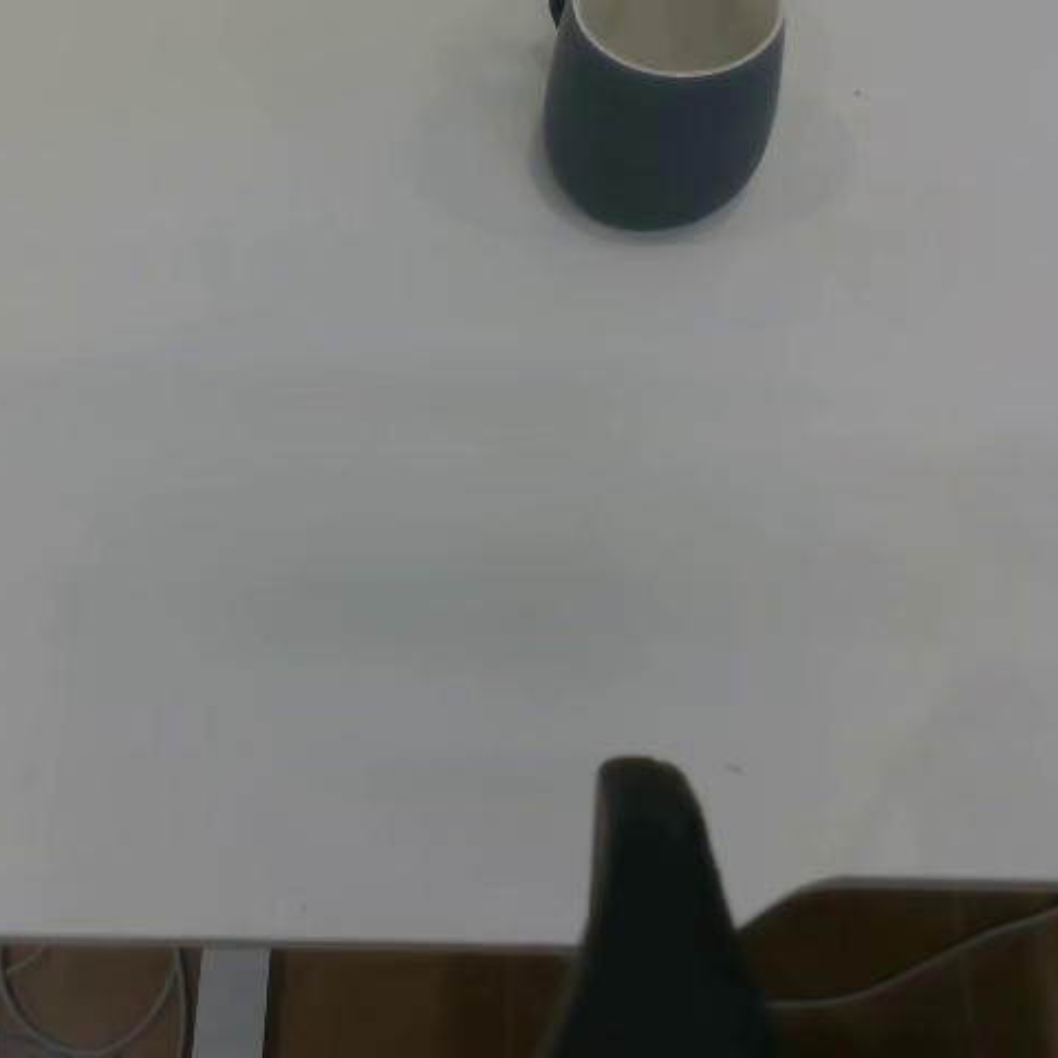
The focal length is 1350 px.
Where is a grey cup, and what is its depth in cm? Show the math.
Pixel: (664, 109)
Edge pixels: (543, 115), (774, 115)
Apparent size = 774 - 543 = 231 px
Physical size ≈ 8.8 cm
Distance from the camera = focal length · physical size / apparent size = 1350 · 8.8 / 231 = 51.4 cm
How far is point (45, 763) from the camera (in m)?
0.454
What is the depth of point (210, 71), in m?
0.581
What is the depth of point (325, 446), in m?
0.502
